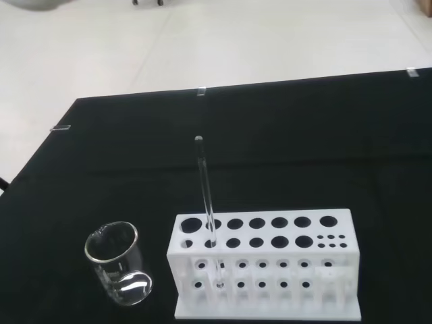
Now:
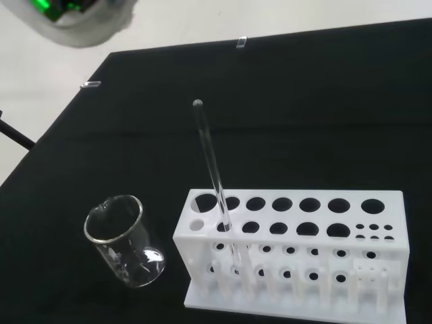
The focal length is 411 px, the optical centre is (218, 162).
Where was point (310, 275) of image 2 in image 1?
[282, 283]
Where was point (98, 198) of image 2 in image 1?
[81, 231]
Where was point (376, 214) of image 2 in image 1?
[331, 227]
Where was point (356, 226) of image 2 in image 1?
[317, 237]
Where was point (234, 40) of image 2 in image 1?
[194, 90]
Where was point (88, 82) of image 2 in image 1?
[58, 126]
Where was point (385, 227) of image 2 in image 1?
[339, 236]
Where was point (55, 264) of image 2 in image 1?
[45, 292]
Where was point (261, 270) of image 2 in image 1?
[240, 282]
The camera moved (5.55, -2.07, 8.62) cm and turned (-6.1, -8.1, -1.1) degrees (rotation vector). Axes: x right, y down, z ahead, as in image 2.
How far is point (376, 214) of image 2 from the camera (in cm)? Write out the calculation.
Match in image 1: (331, 227)
Lens distortion: small
Without the rotation = (331, 227) rotated by (6.1, 8.1, 1.1) degrees = (394, 188)
Parallax in y = 188 - 214 = -26 px
Pixels from centre = 188 - 162 = 26 px
Depth = (focal length · move down - pixels from centre · move ahead) / parallax = (411 · (-2.07) - 26 · 8.62) / (-26) = (-850.77 - 224.12) / (-26) = -1074.89 / (-26) = 41.3 cm
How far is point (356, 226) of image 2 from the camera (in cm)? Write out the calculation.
Match in image 1: (317, 237)
Lens distortion: small
Without the rotation = (317, 237) rotated by (6.1, 8.1, 1.1) degrees = (378, 197)
Parallax in y = 197 - 226 = -29 px
Pixels from centre = 197 - 162 = 35 px
Depth = (focal length · move down - pixels from centre · move ahead) / parallax = (411 · (-2.07) - 35 · 8.62) / (-29) = (-850.77 - 301.7) / (-29) = -1152.47 / (-29) = 39.7 cm
